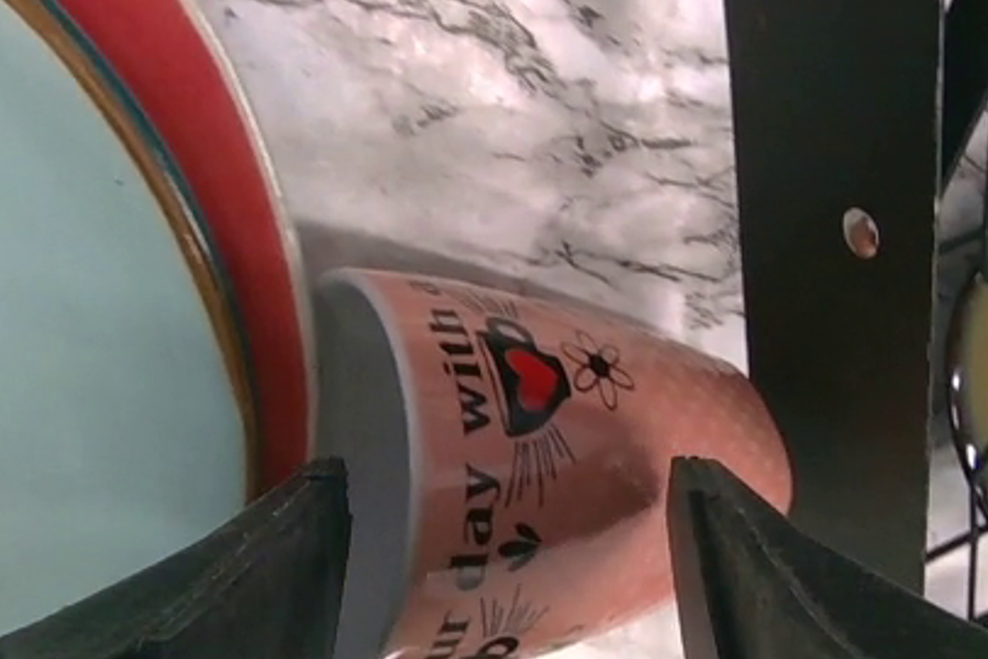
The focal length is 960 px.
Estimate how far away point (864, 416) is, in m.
0.171
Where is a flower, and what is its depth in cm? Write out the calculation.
Location: (596, 362)
Endpoints: (571, 343), (619, 391)
Size in the image = √((619 - 571)² + (391 - 343)²) = 68 px
Real size ≈ 1.1 cm
Depth = focal length · real size / size in the image = 960 · 1.1 / 68 = 15.5 cm
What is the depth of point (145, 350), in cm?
13.4
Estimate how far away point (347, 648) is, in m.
0.140
